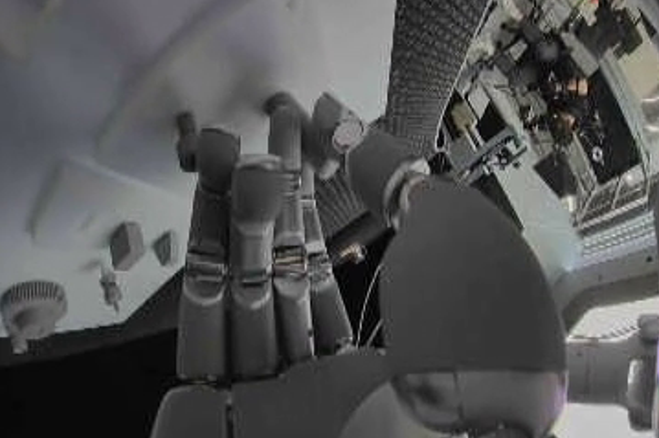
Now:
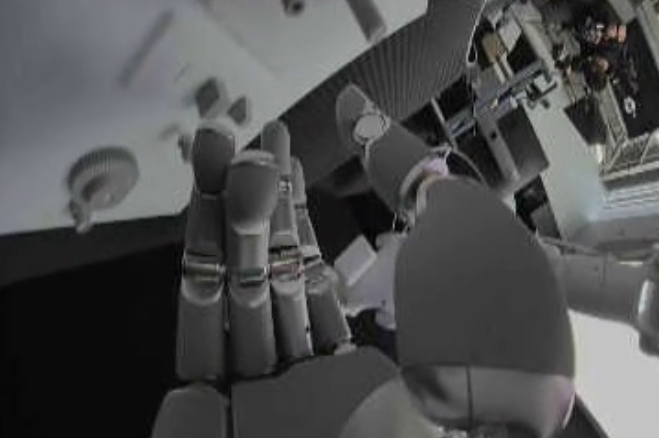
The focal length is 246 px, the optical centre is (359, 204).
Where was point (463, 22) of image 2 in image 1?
[432, 107]
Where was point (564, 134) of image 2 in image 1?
[535, 192]
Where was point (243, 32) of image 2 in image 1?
[148, 174]
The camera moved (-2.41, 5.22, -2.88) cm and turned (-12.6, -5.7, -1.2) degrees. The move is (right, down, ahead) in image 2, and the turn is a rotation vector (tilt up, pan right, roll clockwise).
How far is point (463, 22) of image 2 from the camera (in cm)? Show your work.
Same point in image 1: (432, 107)
Lens distortion: too large to triangulate
Estimated depth ~ 30.9 cm
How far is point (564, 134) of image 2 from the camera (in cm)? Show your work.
Same point in image 1: (535, 192)
Lens distortion: too large to triangulate
Estimated depth ~ 240.3 cm
